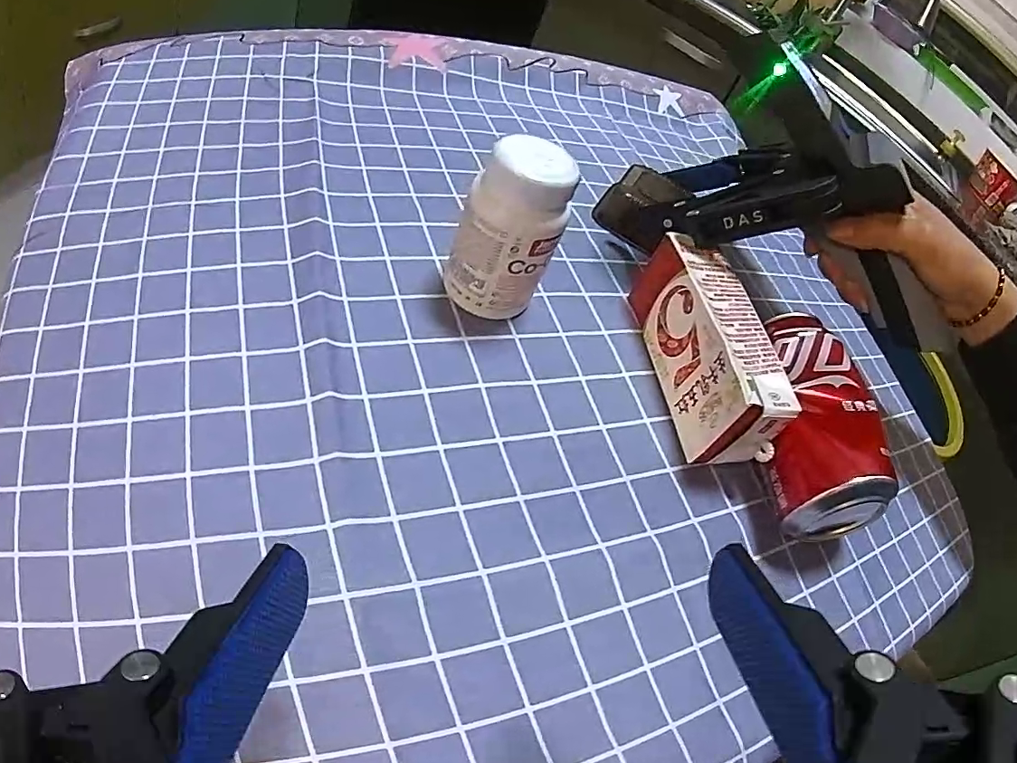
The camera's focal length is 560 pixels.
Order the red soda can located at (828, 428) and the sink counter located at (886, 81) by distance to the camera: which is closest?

the red soda can

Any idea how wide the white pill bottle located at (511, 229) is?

0.044 metres

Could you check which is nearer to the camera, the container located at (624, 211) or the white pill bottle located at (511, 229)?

the white pill bottle

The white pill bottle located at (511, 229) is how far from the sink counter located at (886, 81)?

1.312 metres

